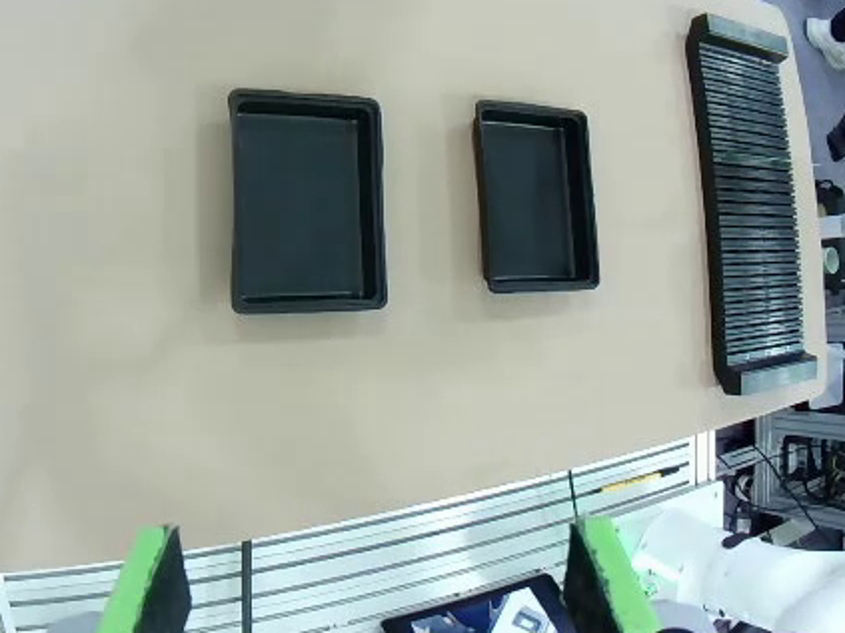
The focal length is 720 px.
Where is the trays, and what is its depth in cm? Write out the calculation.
Location: (310, 200)
Edge pixels: (305, 95), (309, 313)
Apparent size = sqrt((309 - 305)^2 + (313 - 95)^2) = 218 px
True size: about 19.0 cm
Distance from the camera = focal length * true size / apparent size = 720 * 19.0 / 218 = 62.8 cm
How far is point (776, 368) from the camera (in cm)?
82.5
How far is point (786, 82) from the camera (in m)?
0.903
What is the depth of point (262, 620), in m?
0.764
